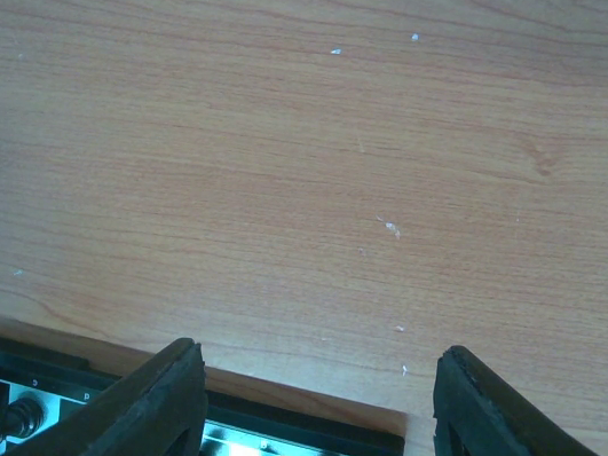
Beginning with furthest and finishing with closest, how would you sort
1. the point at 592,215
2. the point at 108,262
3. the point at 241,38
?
the point at 108,262
the point at 241,38
the point at 592,215

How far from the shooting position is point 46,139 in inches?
9.59

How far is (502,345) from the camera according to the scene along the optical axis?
0.639 feet

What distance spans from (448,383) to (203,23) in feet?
0.651

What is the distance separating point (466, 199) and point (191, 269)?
0.136 meters

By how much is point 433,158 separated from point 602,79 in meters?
0.074

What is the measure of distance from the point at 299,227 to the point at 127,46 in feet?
0.420

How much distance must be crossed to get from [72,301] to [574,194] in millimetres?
254

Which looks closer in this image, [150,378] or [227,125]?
[150,378]

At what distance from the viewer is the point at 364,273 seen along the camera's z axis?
20.7 centimetres

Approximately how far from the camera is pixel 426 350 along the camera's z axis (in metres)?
0.203

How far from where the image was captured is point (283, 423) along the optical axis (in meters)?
0.210

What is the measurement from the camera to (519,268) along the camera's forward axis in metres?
0.190

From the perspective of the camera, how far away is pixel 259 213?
8.54 inches

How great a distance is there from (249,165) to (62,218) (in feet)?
0.365

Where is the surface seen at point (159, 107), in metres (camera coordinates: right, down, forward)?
(-0.072, -0.061, 0.225)

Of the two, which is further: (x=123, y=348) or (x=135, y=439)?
(x=123, y=348)

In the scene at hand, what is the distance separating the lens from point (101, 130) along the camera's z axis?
235 millimetres

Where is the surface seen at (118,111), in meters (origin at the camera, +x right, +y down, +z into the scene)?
(-0.096, -0.060, 0.231)

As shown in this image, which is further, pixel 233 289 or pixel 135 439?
pixel 233 289

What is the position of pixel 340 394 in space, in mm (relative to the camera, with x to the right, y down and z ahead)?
(17, 79, 215)

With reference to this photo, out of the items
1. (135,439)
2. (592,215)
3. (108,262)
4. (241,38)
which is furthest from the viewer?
(108,262)

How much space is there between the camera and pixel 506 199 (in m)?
0.189
